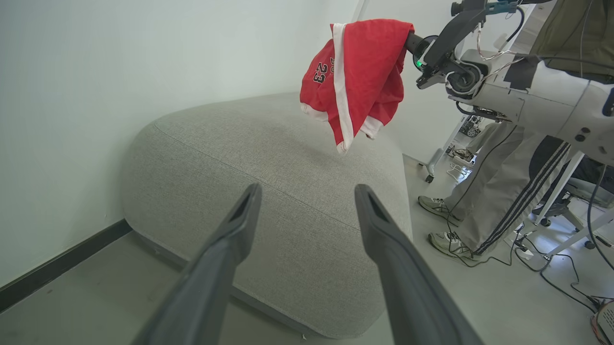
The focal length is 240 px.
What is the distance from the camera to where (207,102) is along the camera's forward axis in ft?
2.026

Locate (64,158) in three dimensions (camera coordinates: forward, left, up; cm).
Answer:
(35.3, 39.8, 3.9)

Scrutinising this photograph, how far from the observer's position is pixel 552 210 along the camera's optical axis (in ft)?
6.004

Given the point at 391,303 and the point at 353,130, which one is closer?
the point at 391,303

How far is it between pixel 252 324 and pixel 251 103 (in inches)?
21.05

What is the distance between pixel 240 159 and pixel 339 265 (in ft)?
0.776

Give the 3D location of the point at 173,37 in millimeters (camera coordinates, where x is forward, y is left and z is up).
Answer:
(435, 264, 283)

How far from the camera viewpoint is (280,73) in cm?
92.0

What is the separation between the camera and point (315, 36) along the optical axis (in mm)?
1077

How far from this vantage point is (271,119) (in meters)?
0.532

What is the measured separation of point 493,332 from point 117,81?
3.922ft

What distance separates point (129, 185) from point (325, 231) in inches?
14.65

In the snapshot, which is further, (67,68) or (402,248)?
(67,68)

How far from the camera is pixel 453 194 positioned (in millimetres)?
1231

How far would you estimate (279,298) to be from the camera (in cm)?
41.4

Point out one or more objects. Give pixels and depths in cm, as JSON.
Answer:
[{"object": "clothing", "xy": [364, 72], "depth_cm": 34.8}, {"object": "grey seat", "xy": [268, 158], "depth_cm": 40.6}]

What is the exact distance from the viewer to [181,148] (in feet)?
1.273

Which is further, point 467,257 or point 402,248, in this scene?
point 467,257
